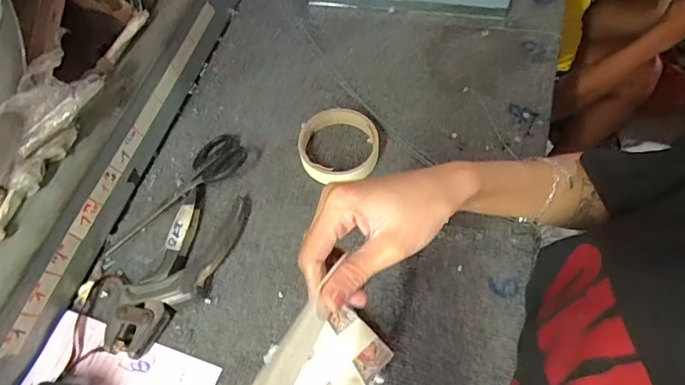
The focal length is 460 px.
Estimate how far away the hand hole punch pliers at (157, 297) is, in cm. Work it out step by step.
Edges: (247, 195), (106, 350)
Physical size across the line of sight: about 20.3 cm
Size in the image = sqrt((247 - 106)^2 + (350 - 195)^2) = 210 px
Depth = focal length * physical size / size in the image = 460 * 20.3 / 210 = 44.5 cm
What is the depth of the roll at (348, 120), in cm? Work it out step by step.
Edges: (297, 146), (379, 146)
Physical size across the line of sight: about 8.9 cm
Size in the image = 379 - 297 = 82 px
Depth = focal length * physical size / size in the image = 460 * 8.9 / 82 = 49.9 cm
